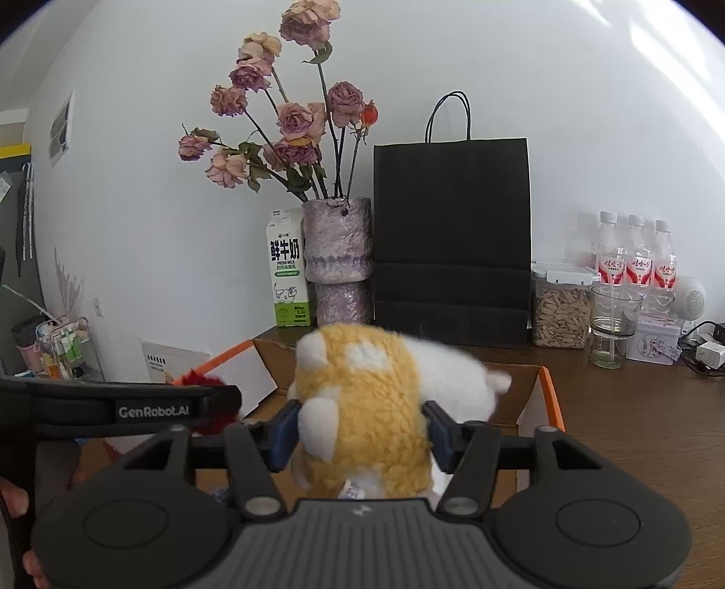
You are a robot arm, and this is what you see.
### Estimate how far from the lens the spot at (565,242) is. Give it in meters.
It's about 0.518 m away.

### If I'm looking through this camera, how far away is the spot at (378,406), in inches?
4.5 in, roughly.

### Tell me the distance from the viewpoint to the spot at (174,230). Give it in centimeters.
Depth: 85.4 cm.

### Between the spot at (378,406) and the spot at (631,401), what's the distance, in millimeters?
Roughly 387 mm.

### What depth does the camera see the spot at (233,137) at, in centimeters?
The spot at (233,137) sits about 68.9 cm away.

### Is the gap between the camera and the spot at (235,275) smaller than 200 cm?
Yes

